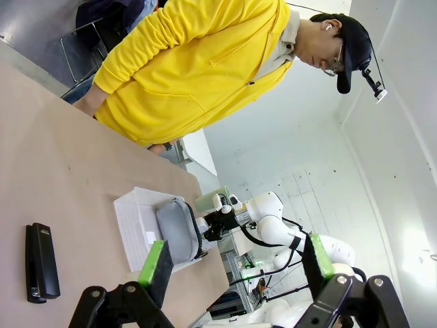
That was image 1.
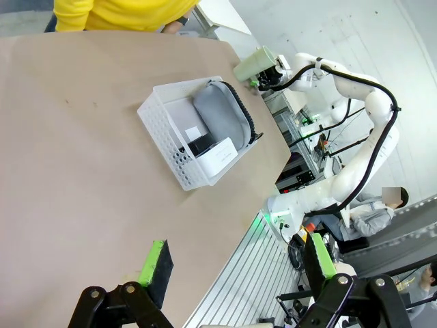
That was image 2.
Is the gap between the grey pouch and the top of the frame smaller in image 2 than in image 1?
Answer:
yes
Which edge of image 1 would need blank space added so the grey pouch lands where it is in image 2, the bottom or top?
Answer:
bottom
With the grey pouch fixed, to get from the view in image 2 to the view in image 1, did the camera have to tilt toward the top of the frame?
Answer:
yes
